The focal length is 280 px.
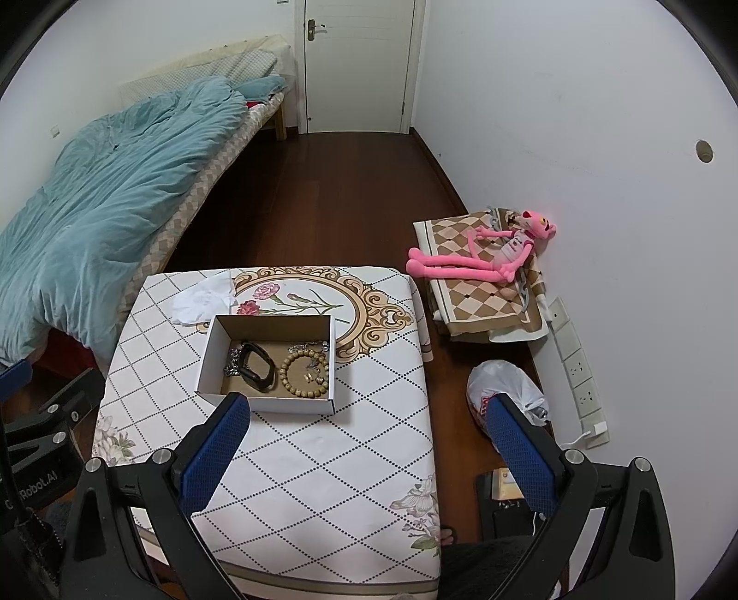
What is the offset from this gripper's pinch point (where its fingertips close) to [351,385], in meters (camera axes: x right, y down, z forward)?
(-0.022, 0.063, 0.263)

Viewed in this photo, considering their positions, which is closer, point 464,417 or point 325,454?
point 325,454

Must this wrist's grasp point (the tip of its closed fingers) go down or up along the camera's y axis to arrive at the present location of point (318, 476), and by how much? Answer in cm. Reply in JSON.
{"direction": "down", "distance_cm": 16.9}

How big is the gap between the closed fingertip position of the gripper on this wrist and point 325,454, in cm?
25.5

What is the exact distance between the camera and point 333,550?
258 millimetres

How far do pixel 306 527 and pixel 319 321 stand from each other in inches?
10.89

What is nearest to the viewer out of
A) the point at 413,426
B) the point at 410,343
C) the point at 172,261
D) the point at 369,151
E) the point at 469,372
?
the point at 413,426

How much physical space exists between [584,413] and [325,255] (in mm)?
1088

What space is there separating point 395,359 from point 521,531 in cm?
69.7

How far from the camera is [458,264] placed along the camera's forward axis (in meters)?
0.837

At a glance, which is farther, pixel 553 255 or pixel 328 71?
pixel 328 71

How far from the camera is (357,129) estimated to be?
78.70 inches

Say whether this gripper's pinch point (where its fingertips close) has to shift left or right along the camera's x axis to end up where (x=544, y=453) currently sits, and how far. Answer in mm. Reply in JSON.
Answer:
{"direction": "right", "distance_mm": 54}

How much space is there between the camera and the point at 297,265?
1.121 meters

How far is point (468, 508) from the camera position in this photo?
2.058 feet

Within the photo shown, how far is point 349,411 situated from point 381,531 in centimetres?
17.2

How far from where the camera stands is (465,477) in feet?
2.237

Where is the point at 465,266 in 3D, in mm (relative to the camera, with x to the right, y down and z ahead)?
(305, -148, 838)

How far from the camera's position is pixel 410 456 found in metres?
0.336

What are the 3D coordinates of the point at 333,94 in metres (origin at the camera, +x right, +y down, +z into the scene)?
(-0.259, -1.700, 1.710)

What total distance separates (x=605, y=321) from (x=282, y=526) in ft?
2.486

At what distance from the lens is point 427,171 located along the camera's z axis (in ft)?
5.478

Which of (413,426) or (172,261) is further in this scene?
(172,261)

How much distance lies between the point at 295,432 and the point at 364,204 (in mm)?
1271

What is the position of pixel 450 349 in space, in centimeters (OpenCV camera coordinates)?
(28.2, 11.7, 92.0)

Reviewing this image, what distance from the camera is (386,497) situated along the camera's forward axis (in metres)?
0.303

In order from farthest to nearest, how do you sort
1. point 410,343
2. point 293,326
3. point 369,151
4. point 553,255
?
1. point 369,151
2. point 553,255
3. point 410,343
4. point 293,326
